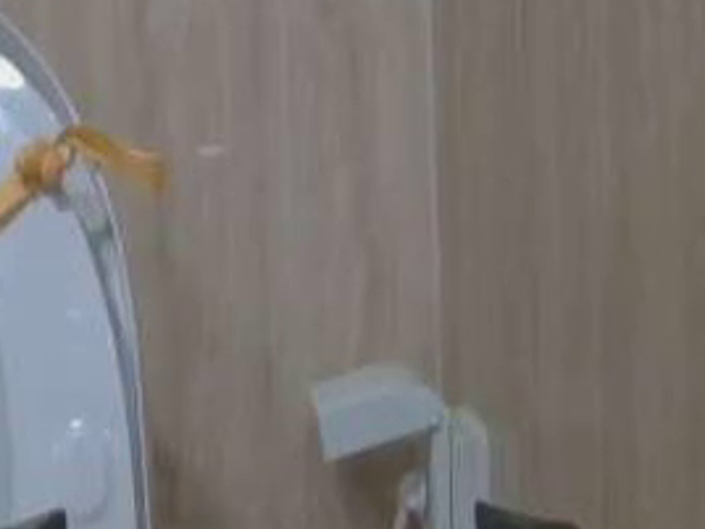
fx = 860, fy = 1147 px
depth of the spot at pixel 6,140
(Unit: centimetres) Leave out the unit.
58.6
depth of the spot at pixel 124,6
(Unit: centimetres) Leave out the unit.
88.6
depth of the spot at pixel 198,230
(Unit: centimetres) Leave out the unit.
90.6
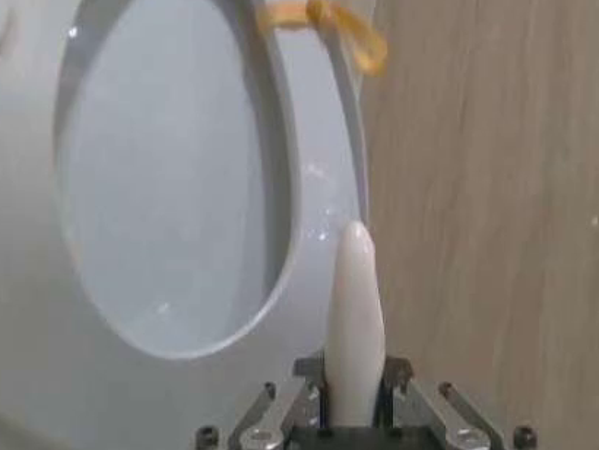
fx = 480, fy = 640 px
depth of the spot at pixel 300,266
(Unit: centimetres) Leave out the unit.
41.4
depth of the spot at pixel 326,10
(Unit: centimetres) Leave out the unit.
50.9
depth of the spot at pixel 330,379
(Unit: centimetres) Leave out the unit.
17.4
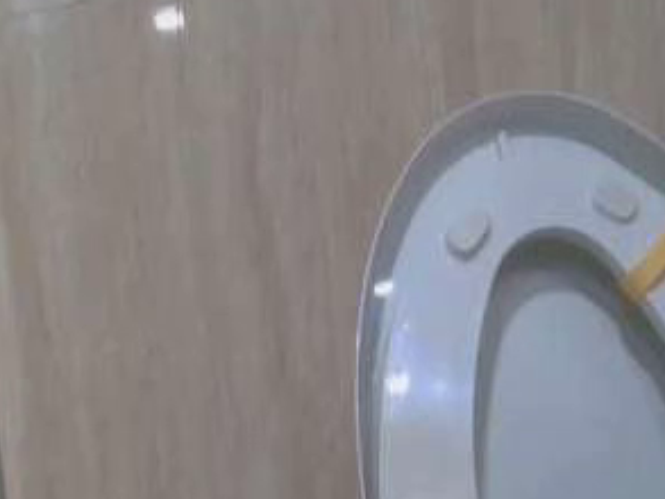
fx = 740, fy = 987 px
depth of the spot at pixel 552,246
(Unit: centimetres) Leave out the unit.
68.6
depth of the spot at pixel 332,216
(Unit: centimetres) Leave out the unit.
93.4
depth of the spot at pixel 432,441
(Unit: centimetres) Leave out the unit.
60.6
